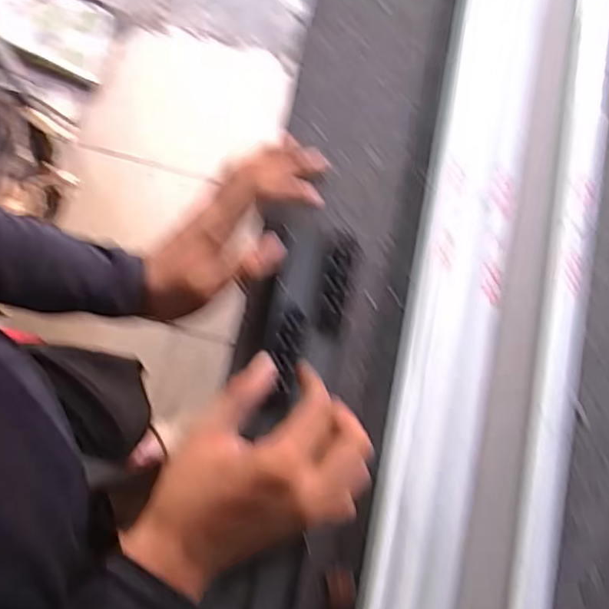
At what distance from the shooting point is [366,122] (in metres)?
0.51

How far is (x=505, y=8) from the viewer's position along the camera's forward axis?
1.686 feet

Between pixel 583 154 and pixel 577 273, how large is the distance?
9.9 cm

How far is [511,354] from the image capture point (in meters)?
0.45

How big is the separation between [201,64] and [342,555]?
1565mm

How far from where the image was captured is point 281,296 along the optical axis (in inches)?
17.77

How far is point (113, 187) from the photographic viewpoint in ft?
5.25

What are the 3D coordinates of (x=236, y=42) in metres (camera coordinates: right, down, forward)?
(-0.194, -0.750, 1.688)

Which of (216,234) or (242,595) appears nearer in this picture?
(242,595)

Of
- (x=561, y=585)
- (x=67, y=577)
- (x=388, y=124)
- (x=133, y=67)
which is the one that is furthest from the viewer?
(x=133, y=67)

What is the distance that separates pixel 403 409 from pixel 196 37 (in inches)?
60.90

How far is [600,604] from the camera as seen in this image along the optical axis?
0.43m

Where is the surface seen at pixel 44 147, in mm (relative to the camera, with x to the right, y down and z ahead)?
(-601, -363, 1361)

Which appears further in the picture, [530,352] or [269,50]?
[269,50]

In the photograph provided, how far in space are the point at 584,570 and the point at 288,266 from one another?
1.040 feet

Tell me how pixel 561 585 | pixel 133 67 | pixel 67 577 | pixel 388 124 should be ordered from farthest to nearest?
1. pixel 133 67
2. pixel 388 124
3. pixel 561 585
4. pixel 67 577

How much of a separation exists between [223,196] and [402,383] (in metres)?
0.20

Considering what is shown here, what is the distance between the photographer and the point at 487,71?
503 millimetres

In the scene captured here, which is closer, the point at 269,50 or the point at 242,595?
the point at 242,595

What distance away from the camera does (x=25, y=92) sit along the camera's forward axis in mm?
1270

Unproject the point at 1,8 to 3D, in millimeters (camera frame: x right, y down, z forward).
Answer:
(-806, -788, 1564)

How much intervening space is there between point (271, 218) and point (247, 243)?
0.03 meters

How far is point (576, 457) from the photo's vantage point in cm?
44.9
